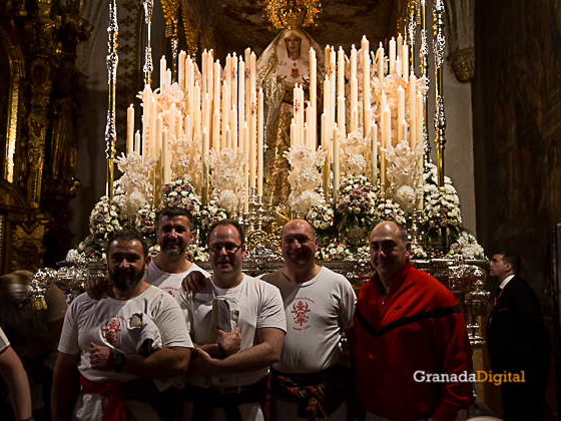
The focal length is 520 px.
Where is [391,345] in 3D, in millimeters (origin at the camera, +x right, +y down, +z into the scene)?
(527, 642, 2473)

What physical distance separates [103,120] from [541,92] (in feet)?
21.1

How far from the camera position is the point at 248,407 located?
8.10 ft

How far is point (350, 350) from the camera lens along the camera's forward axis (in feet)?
9.20

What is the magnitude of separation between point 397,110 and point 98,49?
577cm

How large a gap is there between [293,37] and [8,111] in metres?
3.99

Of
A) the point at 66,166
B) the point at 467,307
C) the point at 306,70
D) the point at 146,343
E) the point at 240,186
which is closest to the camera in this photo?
the point at 146,343

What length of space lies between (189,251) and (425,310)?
2.46 m

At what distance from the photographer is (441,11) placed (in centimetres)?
506

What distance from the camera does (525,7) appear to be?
6.46 metres

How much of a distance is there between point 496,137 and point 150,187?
5.11 m

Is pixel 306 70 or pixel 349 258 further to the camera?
pixel 306 70

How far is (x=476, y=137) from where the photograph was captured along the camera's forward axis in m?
8.26

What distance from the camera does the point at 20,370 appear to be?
2.26 metres

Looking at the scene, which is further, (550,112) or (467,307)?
(550,112)

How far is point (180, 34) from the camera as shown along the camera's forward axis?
8577 mm

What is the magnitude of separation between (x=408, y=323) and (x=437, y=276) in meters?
1.79

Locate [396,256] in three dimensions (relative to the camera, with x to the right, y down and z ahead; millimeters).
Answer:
(596, 235, 2674)

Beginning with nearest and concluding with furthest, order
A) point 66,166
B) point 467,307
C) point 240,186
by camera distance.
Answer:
point 467,307, point 240,186, point 66,166

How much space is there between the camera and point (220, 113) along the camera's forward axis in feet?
18.3

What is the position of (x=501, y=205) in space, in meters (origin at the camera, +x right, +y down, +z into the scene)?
(3.10, -0.06, 7.30)

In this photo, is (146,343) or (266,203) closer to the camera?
(146,343)

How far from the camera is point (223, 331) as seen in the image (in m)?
2.40
